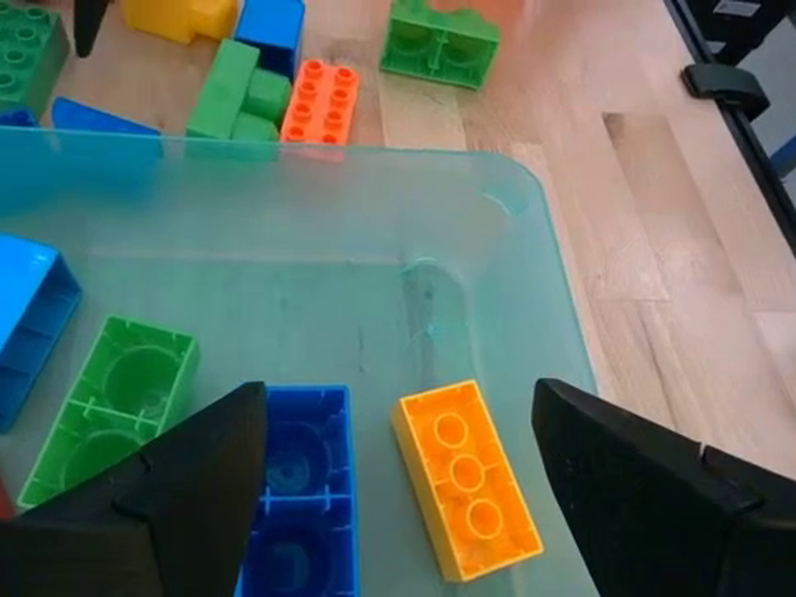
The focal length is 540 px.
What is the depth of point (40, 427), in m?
0.199
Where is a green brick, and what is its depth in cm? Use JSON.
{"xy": [5, 77], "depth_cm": 24.3}
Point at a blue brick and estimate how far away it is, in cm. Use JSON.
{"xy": [282, 32], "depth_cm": 27.2}
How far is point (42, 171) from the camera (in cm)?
19.5
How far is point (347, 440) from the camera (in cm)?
15.8
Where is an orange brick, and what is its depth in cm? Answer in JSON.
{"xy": [319, 115], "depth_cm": 26.4}
